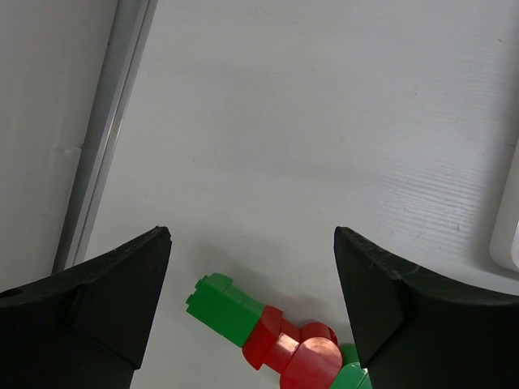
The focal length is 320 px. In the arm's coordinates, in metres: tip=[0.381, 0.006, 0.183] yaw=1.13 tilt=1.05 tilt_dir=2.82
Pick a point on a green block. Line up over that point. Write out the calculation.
Green block: at (219, 304)
Going straight down, the gripper lands at: (293, 240)
Offset right in the picture ≈ -0.059 m
Offset up in the picture ≈ -0.055 m
Picture right, in the arm's axes = (cos(yaw), sin(yaw)) = (cos(1.13), sin(1.13)) = (0.427, 0.904)
Picture up, in the arm's axes = (-sin(yaw), cos(yaw)) = (-0.904, 0.427)
Move = offset right × picture right + offset up × picture up = -0.059 × (0.427, 0.904) + (-0.055) × (-0.904, 0.427) = (0.025, -0.077) m
Goal = tip + move = (0.381, 0.006) + (0.025, -0.077) = (0.406, -0.071) m
Distance to move = √(0.025² + (-0.077)²) = 0.081 m
Lined up before moving (within 0.02 m)? 0.081 ≥ 0.02, so no
